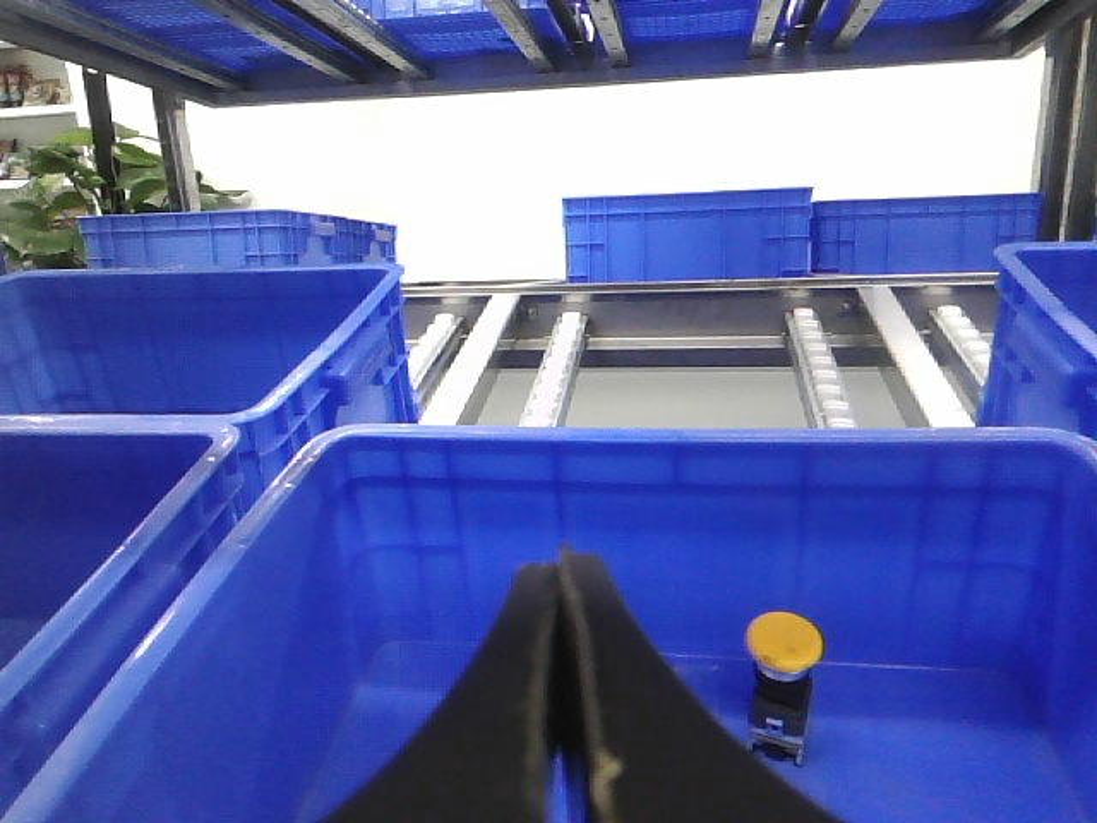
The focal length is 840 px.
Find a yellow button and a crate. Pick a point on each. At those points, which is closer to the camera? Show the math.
Yellow button: pixel (782, 638), depth ≈ 42.7 cm
Crate: pixel (710, 235), depth ≈ 132.8 cm
Comparison: 42.7 < 132.8
Closer: yellow button
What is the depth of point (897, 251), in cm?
156.6
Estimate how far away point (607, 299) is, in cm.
106.0
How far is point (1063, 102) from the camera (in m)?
1.568
